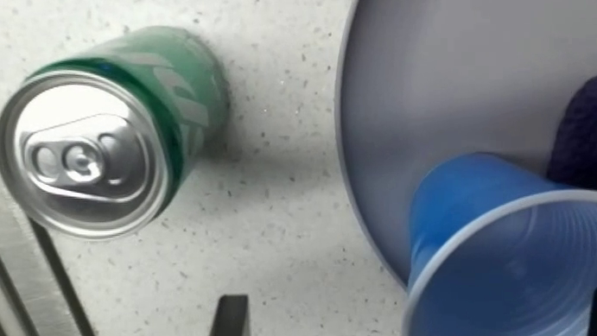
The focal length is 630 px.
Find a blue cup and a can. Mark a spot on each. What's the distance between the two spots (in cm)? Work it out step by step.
Blue cup: at (523, 240), depth ~ 28.1 cm
Can: at (112, 117), depth ~ 18.8 cm
Offset in the image plane ~ 15.9 cm
Depth offset = 28.1 - 18.8 = 9.3 cm
Straight-line distance = sqrt(offset in the image plane**2 + depth offset**2) = sqrt(15.9**2 + 9.3**2) = 18.4 cm
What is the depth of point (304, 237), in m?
0.313
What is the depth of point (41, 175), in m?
0.196
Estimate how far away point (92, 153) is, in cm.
19.2
